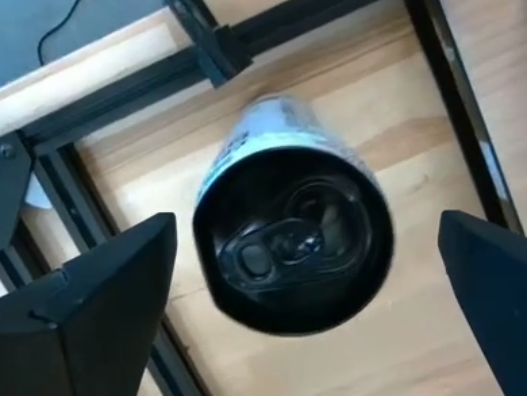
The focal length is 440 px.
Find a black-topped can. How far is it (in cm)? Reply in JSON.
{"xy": [293, 235], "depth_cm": 11.0}
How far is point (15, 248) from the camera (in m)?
0.254
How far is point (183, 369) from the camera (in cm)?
28.6
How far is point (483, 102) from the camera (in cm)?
21.4
